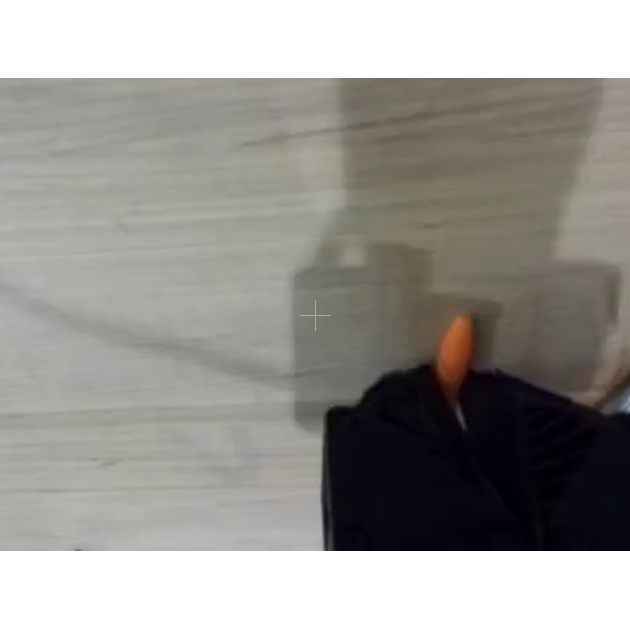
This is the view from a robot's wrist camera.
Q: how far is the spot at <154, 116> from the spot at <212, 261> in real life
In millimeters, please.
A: about 45 mm
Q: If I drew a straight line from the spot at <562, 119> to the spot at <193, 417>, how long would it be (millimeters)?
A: about 154 mm
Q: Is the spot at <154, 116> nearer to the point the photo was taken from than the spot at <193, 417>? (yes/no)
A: yes
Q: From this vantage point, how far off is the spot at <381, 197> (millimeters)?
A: about 176 mm
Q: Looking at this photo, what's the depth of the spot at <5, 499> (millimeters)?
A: about 234 mm
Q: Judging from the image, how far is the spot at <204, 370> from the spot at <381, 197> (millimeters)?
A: about 84 mm
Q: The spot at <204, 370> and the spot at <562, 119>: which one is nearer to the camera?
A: the spot at <562, 119>
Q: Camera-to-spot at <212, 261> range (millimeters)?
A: about 186 mm
